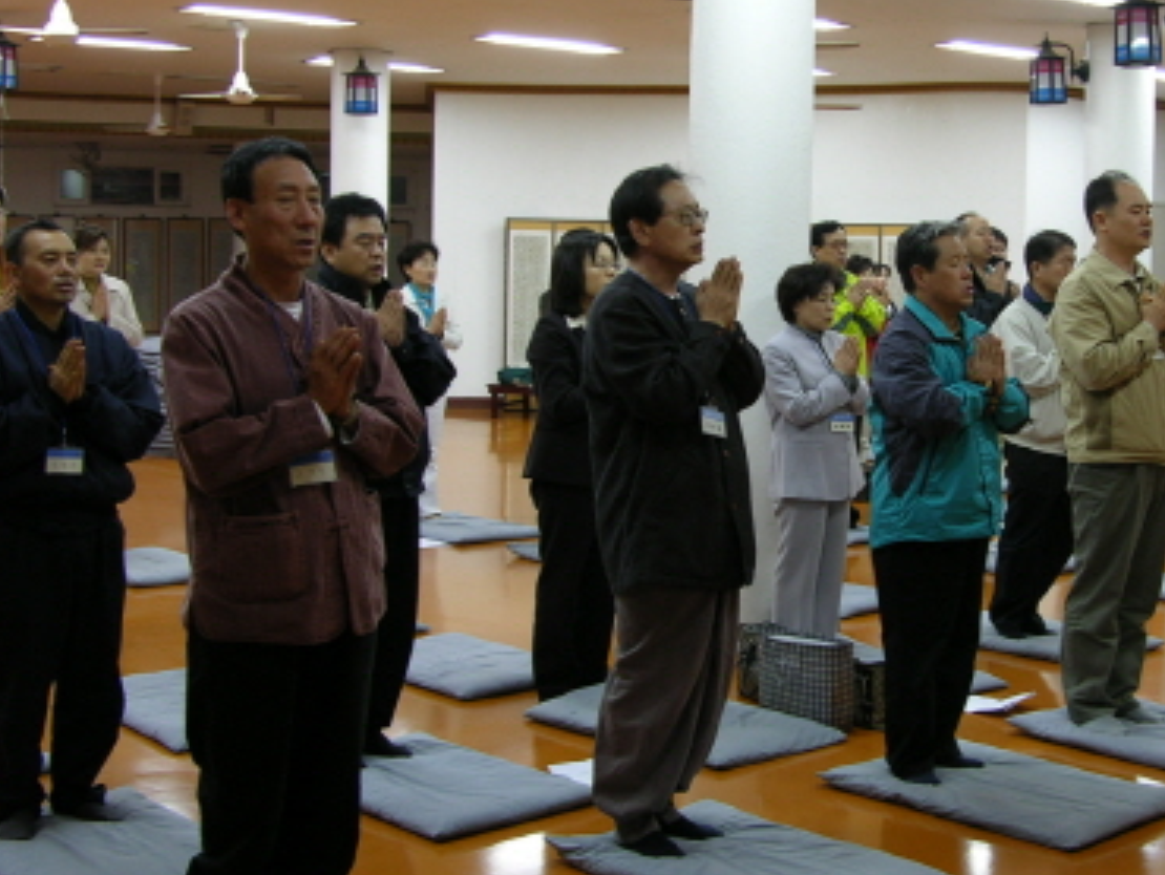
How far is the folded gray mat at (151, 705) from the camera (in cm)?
553.1
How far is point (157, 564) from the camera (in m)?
7.988
